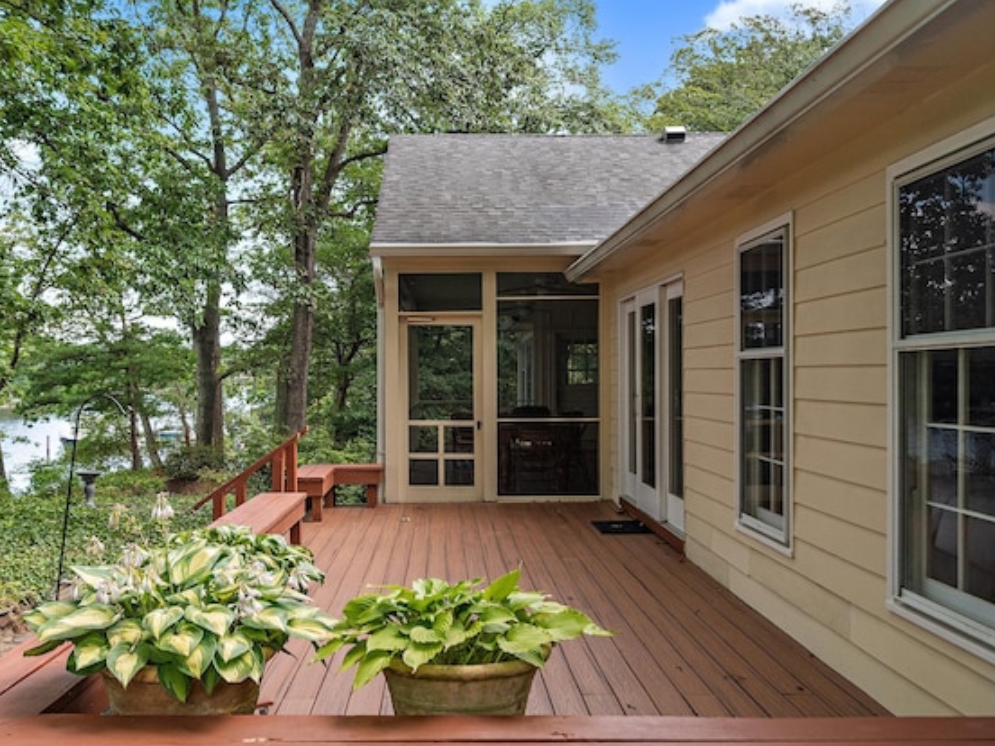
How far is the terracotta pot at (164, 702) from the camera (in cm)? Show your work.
Edges: (104, 691), (259, 691)
Actual size ≈ 36.5 cm
Size in the image = 259 - 104 = 155 px
Focal length ≈ 740 px
Depth = focal length * actual size / size in the image = 740 * 36.5 / 155 = 174.3 cm
